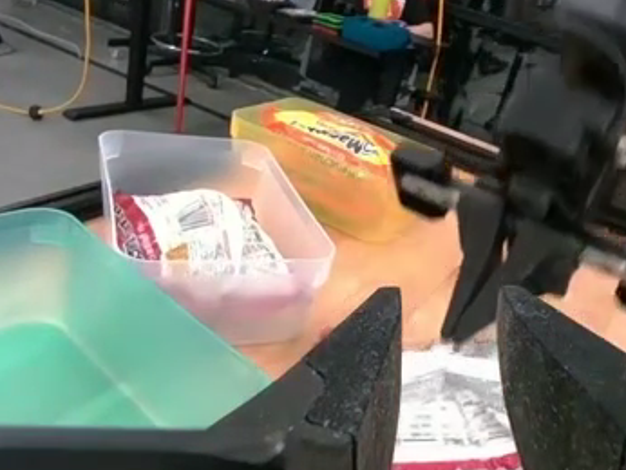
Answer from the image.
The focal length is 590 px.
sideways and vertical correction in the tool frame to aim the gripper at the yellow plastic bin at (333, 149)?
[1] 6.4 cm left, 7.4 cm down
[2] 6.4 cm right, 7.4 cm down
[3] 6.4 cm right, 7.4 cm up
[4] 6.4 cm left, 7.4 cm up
1

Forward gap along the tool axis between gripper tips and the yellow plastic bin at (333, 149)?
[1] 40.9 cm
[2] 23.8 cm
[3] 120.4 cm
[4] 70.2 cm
1

